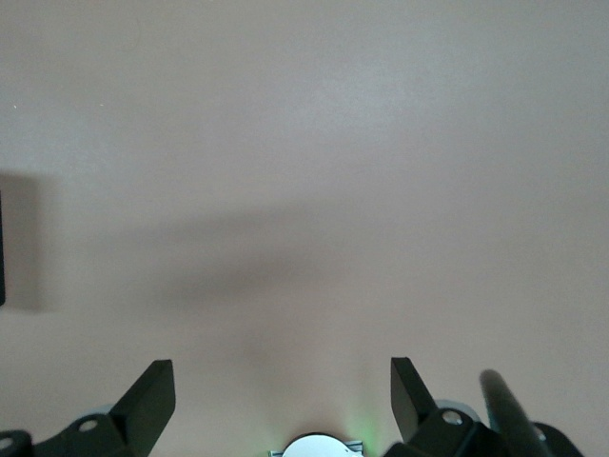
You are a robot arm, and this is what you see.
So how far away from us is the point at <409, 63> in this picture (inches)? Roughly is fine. 23 in
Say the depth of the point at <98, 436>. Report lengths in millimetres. 99 mm
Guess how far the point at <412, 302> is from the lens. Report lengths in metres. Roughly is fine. 0.66 m
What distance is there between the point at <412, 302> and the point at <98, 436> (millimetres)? 615 mm
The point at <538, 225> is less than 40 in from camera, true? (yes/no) yes
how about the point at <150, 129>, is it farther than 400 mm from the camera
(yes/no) yes
